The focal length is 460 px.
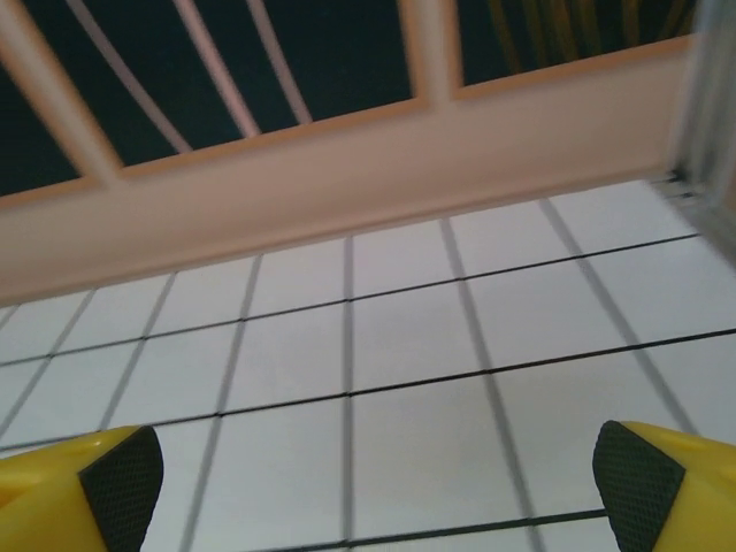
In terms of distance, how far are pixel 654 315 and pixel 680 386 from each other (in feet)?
0.20

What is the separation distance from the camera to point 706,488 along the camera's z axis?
0.06 metres

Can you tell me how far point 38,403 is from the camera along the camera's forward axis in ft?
1.29

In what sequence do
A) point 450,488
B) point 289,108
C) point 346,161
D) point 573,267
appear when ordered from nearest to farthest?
point 450,488
point 573,267
point 289,108
point 346,161

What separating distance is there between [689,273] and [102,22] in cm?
51.8

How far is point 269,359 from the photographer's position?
1.216ft

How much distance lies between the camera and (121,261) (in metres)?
0.54

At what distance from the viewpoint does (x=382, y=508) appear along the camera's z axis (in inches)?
10.31

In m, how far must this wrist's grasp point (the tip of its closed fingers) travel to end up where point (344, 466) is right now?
0.21

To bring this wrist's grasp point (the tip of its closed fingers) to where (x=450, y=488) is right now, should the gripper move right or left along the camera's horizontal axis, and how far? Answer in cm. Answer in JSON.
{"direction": "right", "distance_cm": 4.6}

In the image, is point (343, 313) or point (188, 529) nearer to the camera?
point (188, 529)

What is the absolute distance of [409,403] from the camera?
31.2 centimetres

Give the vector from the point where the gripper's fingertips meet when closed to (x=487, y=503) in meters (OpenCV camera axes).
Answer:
(0.065, 0.089, 0.159)

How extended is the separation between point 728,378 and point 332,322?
27.5 centimetres

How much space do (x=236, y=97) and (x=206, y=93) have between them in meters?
0.03

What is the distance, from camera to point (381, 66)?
0.41 metres

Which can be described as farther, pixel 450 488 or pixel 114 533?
pixel 450 488

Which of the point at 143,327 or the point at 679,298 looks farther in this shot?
the point at 143,327

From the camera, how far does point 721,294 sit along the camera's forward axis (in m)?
0.32

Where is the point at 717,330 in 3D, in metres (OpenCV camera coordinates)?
(0.233, 0.033, 0.300)

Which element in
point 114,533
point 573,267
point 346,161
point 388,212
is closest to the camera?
point 114,533

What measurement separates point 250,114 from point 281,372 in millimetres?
248

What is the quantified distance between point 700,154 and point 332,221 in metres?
0.38

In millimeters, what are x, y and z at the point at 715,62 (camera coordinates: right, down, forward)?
(310, -194, 401)

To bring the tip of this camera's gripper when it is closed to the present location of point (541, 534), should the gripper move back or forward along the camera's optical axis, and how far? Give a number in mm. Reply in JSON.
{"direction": "forward", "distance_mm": 141}

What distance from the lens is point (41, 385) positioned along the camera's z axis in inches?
16.12

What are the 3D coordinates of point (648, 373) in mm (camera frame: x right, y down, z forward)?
(179, 59, 288)
